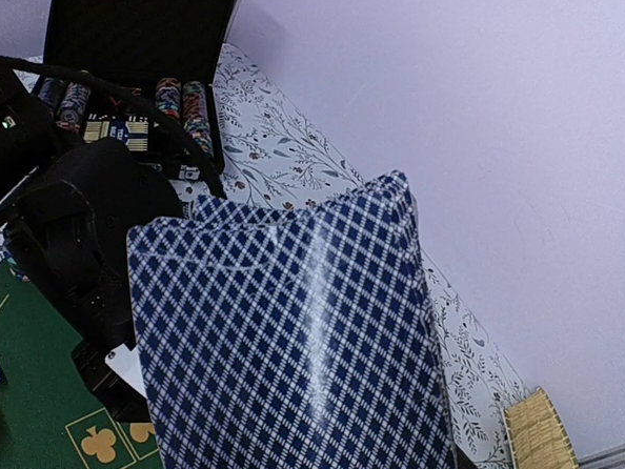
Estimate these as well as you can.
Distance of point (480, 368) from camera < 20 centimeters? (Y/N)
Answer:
N
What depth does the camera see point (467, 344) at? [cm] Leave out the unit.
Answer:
48.5
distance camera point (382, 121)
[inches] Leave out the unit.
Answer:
22.1
